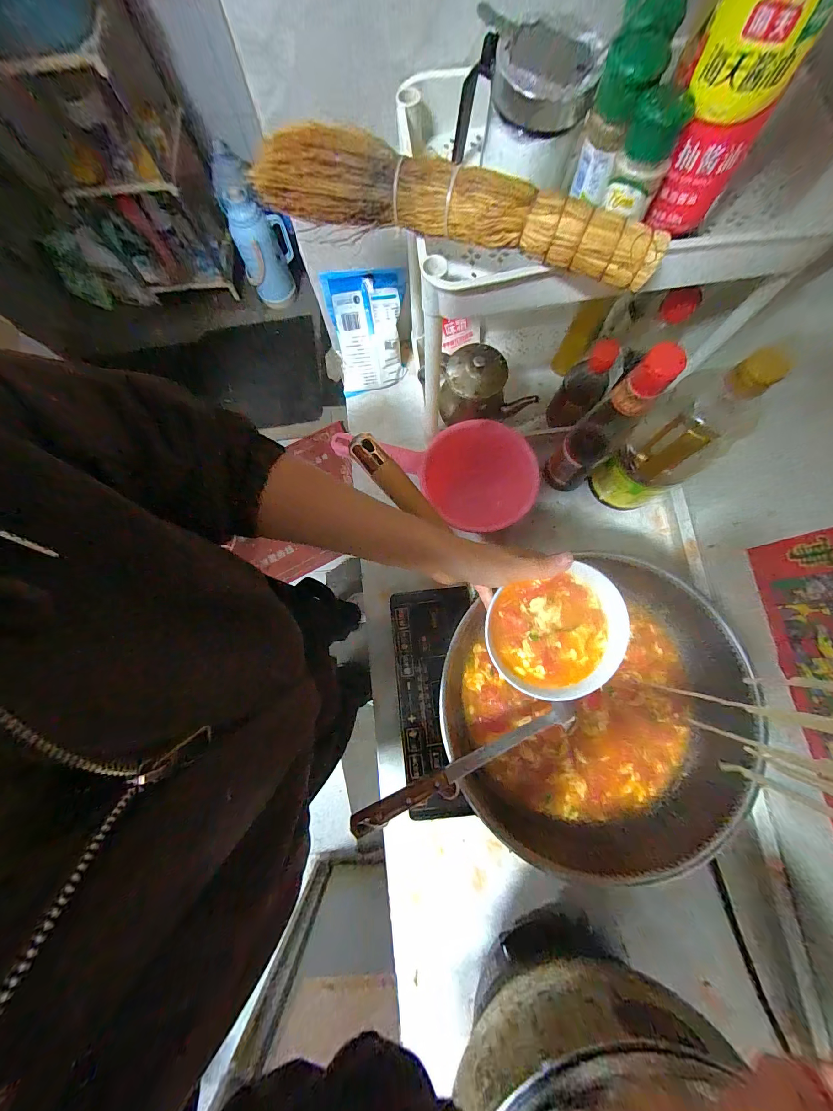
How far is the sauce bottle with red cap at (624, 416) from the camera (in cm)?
43.8
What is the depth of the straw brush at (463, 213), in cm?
26.2
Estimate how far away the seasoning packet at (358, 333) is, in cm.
54.5
